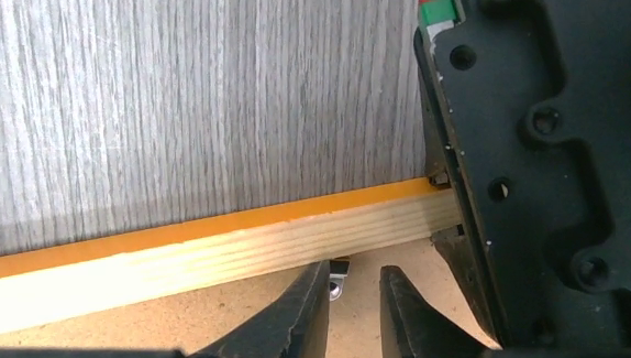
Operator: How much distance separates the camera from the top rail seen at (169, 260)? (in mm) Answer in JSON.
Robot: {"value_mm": 143}
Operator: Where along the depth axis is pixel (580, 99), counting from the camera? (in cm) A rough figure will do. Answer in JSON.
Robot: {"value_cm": 6}
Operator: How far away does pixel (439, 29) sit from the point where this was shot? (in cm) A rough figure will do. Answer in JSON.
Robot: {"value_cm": 7}
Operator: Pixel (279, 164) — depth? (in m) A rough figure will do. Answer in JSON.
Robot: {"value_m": 0.15}
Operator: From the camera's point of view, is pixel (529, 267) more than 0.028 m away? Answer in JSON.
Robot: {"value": true}
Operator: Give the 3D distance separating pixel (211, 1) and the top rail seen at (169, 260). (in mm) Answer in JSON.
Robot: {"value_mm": 75}
